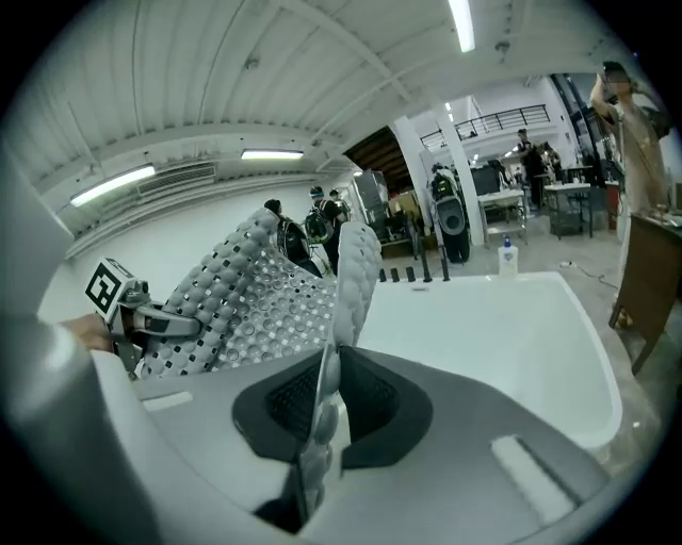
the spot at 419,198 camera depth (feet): 9.2
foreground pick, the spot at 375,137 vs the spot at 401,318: spot at 401,318
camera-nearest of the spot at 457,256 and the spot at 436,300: spot at 436,300
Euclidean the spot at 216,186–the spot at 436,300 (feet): 11.2
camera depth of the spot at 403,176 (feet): 12.5
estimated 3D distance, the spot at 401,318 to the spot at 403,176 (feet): 14.4
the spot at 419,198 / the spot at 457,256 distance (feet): 4.7
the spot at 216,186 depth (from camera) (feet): 7.3
